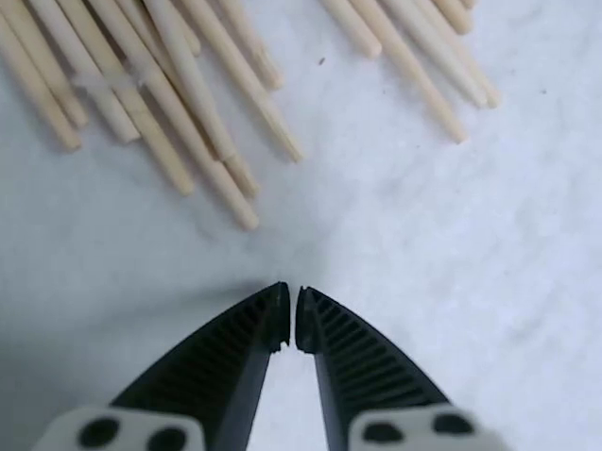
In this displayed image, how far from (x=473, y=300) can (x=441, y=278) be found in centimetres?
1.4

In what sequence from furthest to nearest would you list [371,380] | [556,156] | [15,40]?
[556,156]
[15,40]
[371,380]

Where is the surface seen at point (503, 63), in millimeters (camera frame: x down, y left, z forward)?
(-51, -63, 132)

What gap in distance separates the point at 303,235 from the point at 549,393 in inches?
4.03

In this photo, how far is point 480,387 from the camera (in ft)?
0.46

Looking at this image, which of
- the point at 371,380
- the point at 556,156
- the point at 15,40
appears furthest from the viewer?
the point at 556,156

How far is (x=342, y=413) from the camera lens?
0.263ft

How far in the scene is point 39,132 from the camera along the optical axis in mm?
116

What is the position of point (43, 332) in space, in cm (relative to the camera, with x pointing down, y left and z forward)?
(3.0, 7.2, 12.1)

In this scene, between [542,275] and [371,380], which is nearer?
[371,380]

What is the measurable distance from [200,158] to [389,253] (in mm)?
64

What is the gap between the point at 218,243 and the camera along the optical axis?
0.13 metres

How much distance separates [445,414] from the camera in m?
0.08

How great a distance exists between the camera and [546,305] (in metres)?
0.14

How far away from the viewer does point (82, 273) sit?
0.12 meters

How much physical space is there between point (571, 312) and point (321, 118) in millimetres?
107

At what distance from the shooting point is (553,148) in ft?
0.45

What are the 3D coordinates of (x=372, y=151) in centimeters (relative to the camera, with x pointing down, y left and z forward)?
(-2.3, -2.2, 12.9)

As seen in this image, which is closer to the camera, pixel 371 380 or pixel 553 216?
pixel 371 380

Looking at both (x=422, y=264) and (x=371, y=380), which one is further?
(x=422, y=264)

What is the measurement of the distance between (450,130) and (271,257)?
0.221ft

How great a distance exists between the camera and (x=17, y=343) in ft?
0.40

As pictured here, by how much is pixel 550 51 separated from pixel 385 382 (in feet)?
0.38
